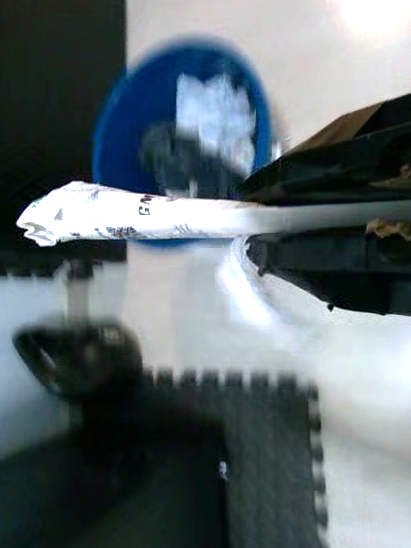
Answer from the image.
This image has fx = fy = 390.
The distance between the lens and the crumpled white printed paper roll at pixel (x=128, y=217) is 107 mm.
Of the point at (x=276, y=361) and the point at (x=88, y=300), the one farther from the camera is the point at (x=88, y=300).
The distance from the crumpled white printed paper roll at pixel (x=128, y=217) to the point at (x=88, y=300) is 897 mm.
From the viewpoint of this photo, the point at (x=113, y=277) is 934 mm away.
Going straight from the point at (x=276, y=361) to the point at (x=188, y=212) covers 688 mm.
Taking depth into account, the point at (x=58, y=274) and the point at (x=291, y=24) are 718 mm apart.
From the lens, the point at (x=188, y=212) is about 96 mm away.
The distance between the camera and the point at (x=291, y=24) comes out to 774 mm.
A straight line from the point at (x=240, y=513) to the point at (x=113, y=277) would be 568 mm long.
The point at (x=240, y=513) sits 769 mm from the camera.
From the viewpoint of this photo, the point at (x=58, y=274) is 857 mm away.
